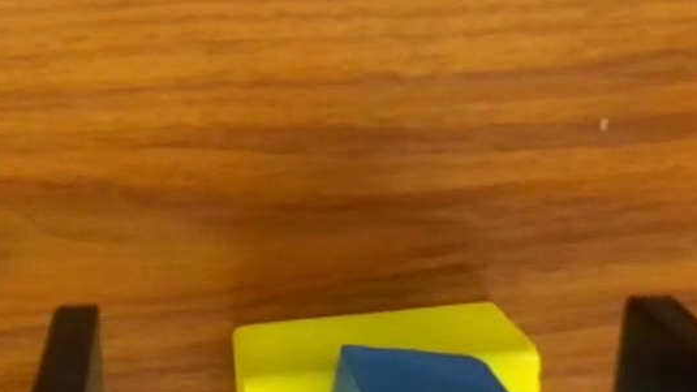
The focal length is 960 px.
- Along the viewing direction, how far away is the point at x=233, y=272?
- 20.9 cm
- Is it the case that the point at x=91, y=341 lies farther from the camera than the point at x=696, y=164?
- no
- how about the point at x=220, y=361, is it farther than 40 cm from the camera
- no
- What's the distance to the point at x=17, y=212 from the camera position?
- 19.7 cm
